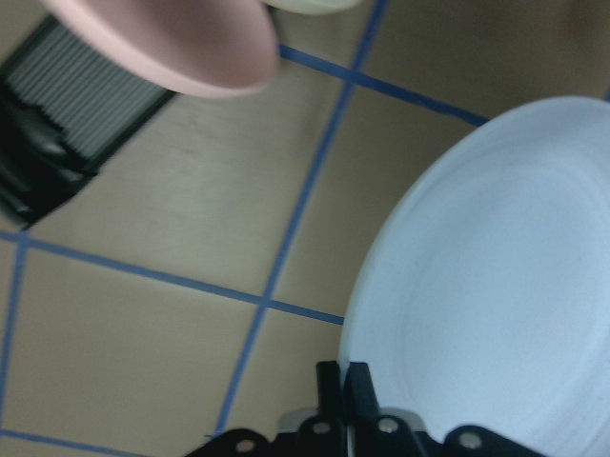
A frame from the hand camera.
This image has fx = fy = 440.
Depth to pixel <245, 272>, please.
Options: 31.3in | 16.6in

16.6in

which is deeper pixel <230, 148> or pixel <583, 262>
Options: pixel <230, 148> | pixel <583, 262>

pixel <230, 148>

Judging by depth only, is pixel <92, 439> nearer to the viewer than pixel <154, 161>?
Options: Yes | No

No

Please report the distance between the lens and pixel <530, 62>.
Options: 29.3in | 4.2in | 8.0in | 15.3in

15.3in

